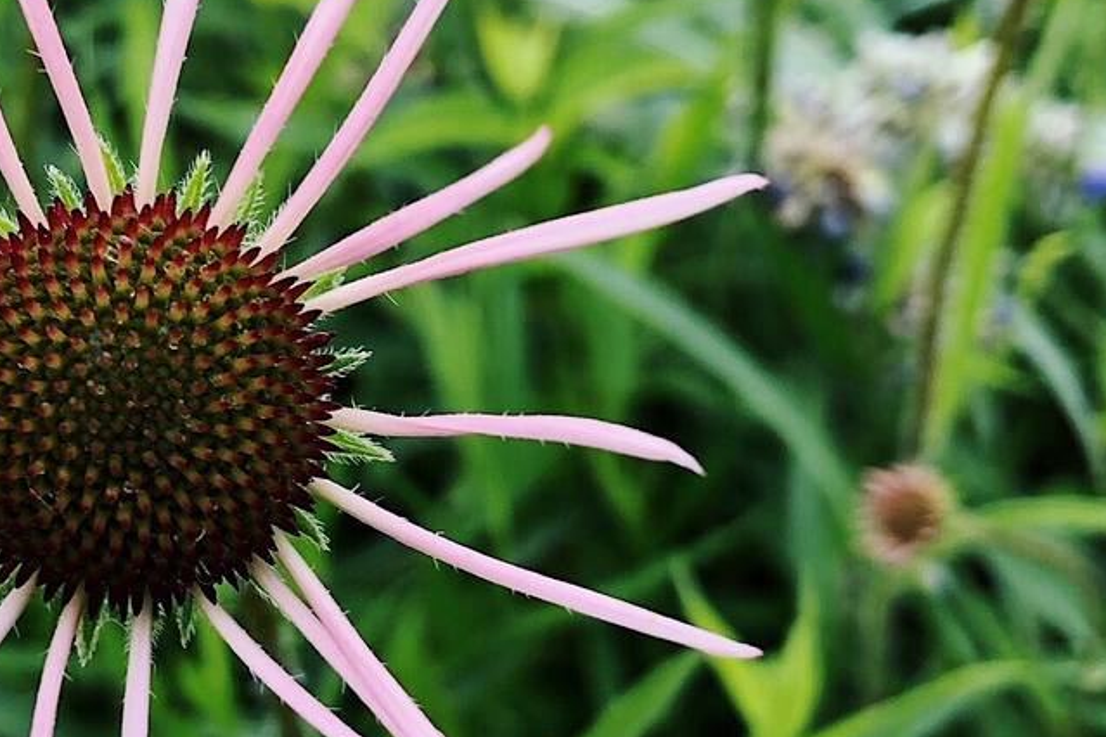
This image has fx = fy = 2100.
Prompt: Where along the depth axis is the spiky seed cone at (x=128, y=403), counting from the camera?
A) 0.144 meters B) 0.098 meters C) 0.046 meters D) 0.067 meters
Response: A

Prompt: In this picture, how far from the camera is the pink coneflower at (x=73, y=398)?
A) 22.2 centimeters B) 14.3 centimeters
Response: B

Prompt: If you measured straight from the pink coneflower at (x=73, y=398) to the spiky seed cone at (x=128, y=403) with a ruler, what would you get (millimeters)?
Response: 4 millimeters

